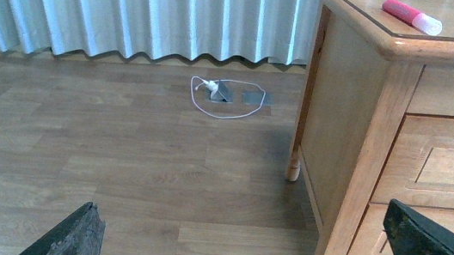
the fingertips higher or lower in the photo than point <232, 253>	higher
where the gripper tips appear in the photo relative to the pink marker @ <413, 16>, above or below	below
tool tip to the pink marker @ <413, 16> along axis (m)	0.342
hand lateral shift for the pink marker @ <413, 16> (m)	right 0.233
